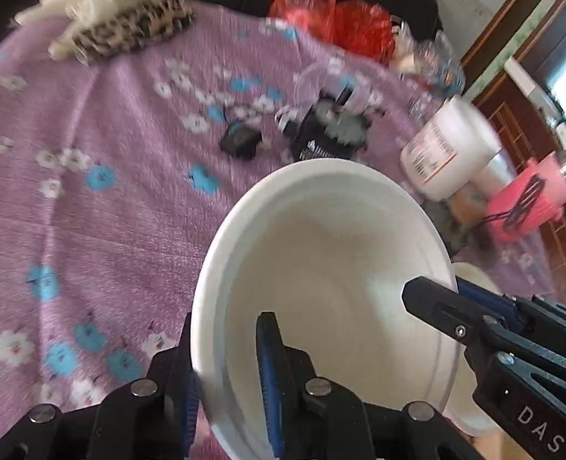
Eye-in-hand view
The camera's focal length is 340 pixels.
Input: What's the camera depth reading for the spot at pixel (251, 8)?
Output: 1013 millimetres
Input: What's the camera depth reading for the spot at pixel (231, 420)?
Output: 89 millimetres
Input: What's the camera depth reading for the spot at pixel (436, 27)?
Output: 1162 millimetres
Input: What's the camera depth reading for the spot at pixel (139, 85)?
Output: 288 millimetres
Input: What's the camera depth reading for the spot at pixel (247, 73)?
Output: 362 millimetres
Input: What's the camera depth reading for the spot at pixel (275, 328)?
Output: 106 millimetres
